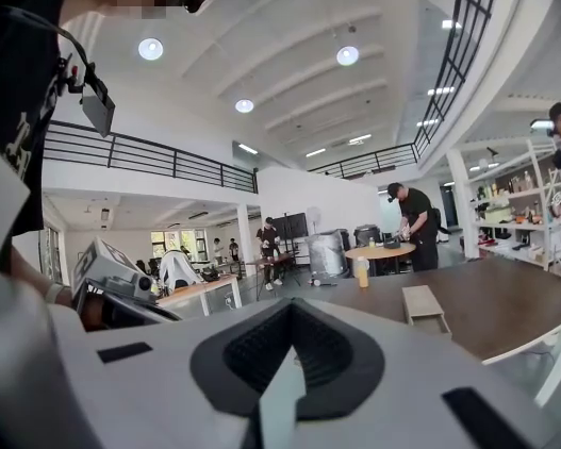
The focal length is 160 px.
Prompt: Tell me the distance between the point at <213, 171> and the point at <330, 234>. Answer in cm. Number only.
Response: 371

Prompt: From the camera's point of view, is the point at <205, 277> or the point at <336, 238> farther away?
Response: point at <336, 238>

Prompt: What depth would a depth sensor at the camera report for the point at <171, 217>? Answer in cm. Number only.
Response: 561

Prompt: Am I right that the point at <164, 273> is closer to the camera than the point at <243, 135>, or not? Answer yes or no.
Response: yes

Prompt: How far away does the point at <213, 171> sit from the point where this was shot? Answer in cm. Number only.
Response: 445

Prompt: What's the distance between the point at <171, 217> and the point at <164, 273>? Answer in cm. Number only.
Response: 521

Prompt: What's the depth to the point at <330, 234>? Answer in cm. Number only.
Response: 308

